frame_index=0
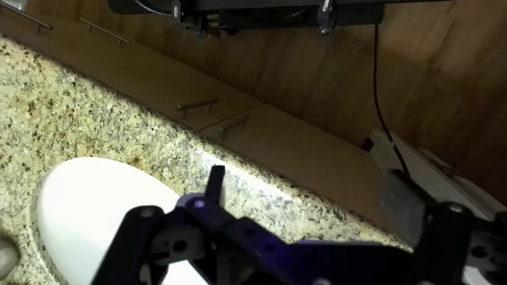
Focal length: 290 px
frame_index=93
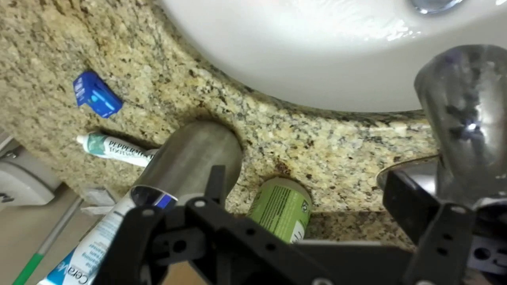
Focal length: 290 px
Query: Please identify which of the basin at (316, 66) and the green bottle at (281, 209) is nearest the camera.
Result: the basin
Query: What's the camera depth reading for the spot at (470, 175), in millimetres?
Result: 159 millimeters
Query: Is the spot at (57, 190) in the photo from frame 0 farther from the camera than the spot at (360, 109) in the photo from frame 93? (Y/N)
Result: Y
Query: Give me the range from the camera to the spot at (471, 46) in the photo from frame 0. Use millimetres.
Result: 915 millimeters
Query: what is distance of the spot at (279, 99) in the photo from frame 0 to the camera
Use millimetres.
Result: 1101 millimeters
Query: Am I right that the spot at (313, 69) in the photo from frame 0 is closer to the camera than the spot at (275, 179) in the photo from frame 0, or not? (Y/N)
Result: N
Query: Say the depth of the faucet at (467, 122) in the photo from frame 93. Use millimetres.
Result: 139 millimeters
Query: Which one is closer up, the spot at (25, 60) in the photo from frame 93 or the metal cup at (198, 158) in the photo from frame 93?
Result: the metal cup at (198, 158) in the photo from frame 93
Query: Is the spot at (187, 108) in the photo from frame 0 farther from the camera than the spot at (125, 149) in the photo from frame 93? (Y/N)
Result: Y
